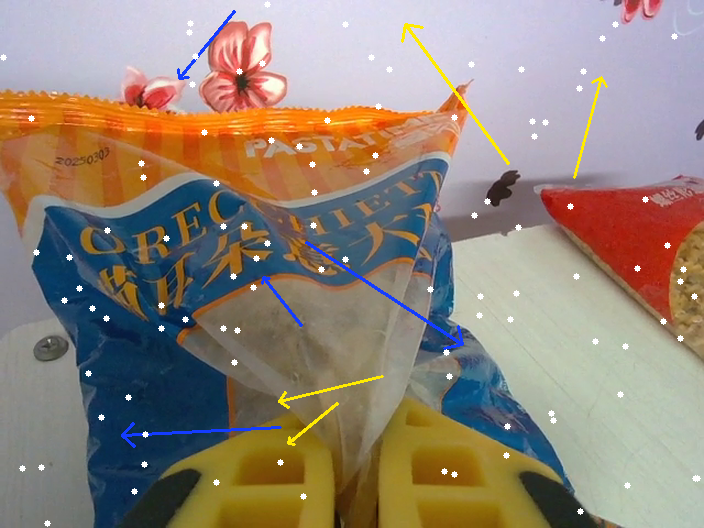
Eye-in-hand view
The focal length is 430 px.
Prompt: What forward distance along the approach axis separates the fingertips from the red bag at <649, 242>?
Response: approximately 0.191 metres

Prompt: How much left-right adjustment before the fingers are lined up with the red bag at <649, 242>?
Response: right: 0.193 metres

